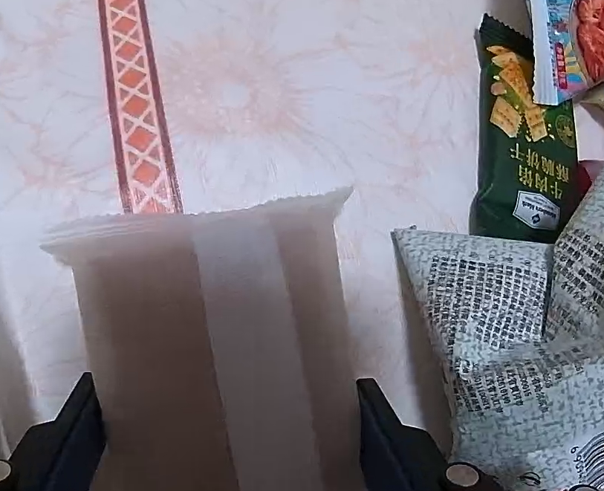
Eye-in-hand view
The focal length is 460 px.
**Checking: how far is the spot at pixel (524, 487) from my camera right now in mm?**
98

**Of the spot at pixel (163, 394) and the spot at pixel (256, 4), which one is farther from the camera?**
spot at pixel (256, 4)

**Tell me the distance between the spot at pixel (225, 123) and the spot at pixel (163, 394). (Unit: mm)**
88

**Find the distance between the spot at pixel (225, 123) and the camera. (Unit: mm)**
144

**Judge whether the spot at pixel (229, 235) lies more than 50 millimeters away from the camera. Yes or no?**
Yes.

